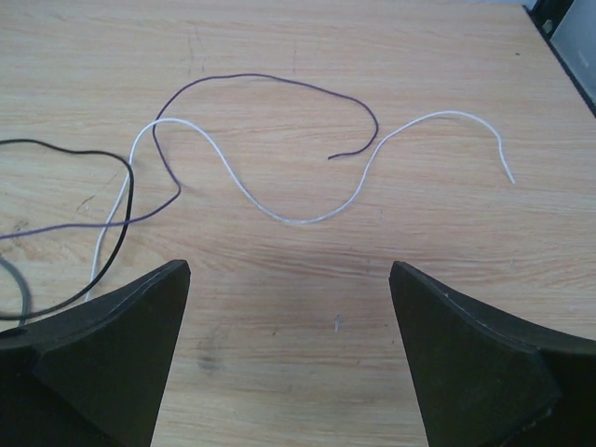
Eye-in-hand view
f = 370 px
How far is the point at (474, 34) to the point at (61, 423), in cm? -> 47.3 cm
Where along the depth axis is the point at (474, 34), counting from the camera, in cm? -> 39.6 cm
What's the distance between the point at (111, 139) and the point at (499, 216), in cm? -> 30.2 cm
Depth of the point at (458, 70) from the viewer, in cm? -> 35.7 cm
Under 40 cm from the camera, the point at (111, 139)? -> yes
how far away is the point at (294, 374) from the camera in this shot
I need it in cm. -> 19.4 cm
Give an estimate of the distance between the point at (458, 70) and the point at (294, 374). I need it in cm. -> 32.5 cm
